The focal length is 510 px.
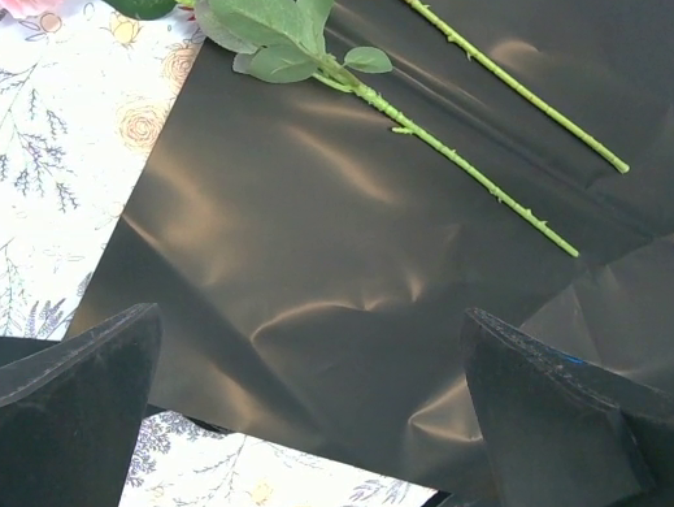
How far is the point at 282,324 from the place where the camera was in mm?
328

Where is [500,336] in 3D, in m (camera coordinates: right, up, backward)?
(0.038, -0.019, -0.120)

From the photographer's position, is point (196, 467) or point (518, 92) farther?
point (518, 92)

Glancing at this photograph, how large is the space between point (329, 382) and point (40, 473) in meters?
0.267

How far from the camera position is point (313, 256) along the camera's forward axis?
0.333 meters

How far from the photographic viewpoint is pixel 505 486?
0.115m

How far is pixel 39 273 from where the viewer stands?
283 millimetres

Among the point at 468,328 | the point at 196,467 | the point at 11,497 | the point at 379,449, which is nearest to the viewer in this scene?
the point at 11,497

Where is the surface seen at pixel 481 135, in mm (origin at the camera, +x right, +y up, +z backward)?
(102, 83, -365)

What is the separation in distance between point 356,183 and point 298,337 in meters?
0.108

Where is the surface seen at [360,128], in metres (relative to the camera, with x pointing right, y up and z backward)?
(0.015, 0.082, -0.334)

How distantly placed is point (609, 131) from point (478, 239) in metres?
0.142

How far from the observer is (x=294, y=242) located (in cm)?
32.8

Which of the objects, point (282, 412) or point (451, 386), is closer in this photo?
point (282, 412)

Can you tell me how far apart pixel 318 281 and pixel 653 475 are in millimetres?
274

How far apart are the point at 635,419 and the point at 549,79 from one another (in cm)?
36.3

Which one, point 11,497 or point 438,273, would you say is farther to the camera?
point 438,273

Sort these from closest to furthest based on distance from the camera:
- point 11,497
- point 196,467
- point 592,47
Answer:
point 11,497 < point 196,467 < point 592,47

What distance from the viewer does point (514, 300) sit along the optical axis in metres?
0.391

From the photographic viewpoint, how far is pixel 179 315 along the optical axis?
12.08 inches

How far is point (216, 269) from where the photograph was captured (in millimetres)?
313

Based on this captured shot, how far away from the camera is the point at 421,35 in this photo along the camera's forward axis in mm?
344

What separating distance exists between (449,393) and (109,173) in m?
0.277
